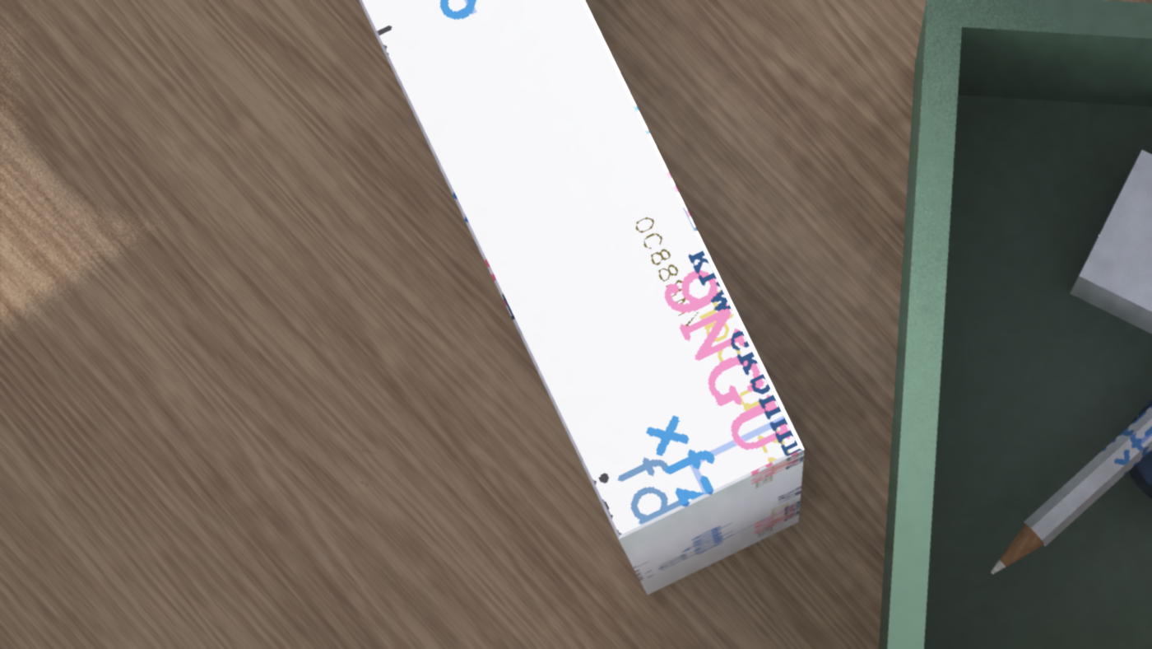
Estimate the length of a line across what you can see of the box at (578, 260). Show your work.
True size ≈ 5.3 cm
Edge pixels: (503, 297), (686, 209)
Size in pixels = √((686 − 503)² + (297 − 209)²) = 203 px
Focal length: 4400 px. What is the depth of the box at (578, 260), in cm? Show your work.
Distance from the camera = focal length × true size ÷ size in pixels = 4400 × 5.3 ÷ 203 = 114.9 cm
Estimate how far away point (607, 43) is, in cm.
141.1
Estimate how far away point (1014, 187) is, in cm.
139.6
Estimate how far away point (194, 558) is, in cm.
139.7
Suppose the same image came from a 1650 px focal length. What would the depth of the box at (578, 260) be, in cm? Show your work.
Distance from the camera = focal length × true size ÷ size in pixels = 1650 × 5.3 ÷ 203 = 43.1 cm
